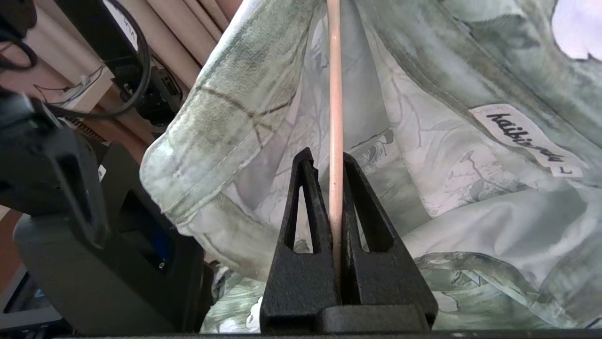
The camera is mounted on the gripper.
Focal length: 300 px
Point (48, 54) has a depth from the camera of 1.31 metres.
Comparing how far point (62, 50) and point (18, 205) are from the camera, the farther is point (62, 50).
Relative to the camera, point (64, 86) sits at a depth of 1.40 metres.
The estimated depth of point (173, 25) from the camera is 1.32 metres.
From the lens, point (92, 91) is about 1.28 metres away.
From the viewpoint of this photo, point (181, 246) is 0.49 metres away.
